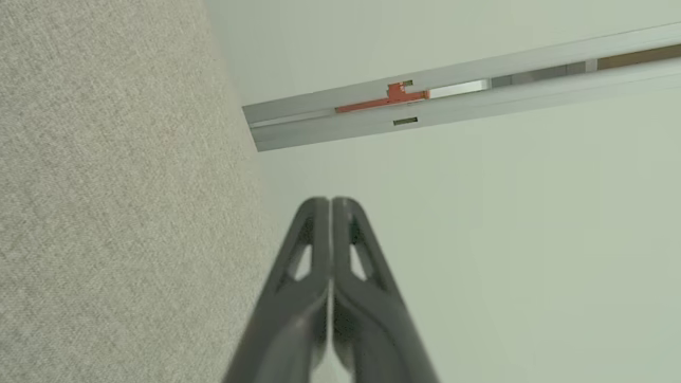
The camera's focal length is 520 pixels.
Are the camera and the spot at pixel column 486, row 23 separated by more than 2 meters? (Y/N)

N.

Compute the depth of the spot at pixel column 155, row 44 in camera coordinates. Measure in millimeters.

Approximately 293 millimeters.

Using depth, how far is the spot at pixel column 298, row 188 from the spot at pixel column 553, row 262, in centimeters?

It comes to 43.8 centimeters.

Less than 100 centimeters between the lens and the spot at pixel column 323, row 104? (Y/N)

Y.

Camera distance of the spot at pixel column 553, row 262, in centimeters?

Looks like 87.1 centimeters.

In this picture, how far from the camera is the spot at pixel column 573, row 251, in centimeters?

85.5 centimeters from the camera.

